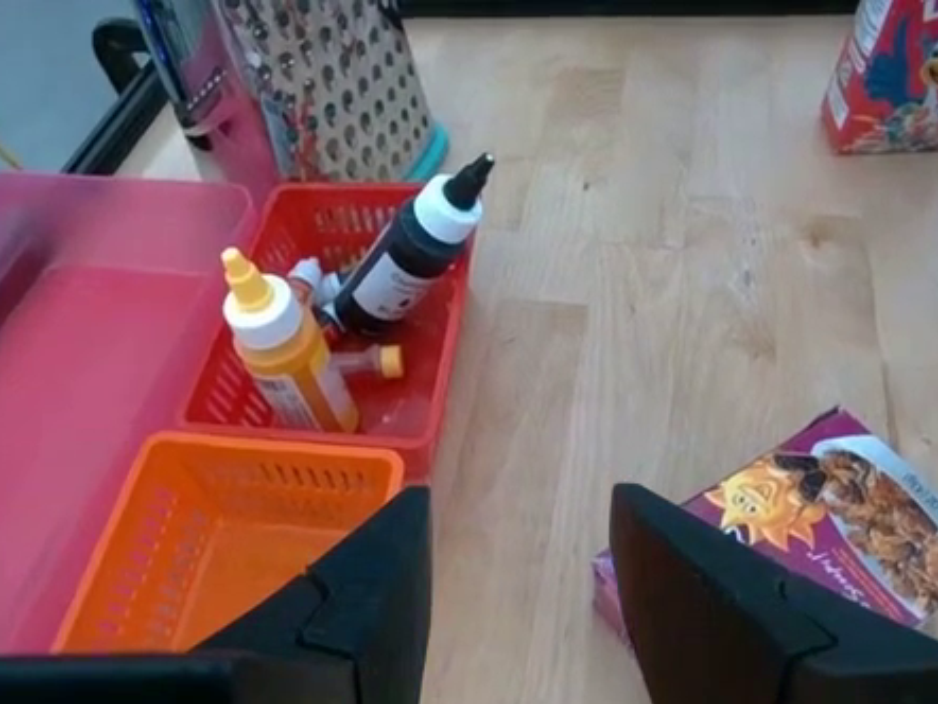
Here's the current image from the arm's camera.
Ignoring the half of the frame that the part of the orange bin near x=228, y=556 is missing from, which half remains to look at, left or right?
left
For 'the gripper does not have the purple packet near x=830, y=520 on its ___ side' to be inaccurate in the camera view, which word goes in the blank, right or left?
right
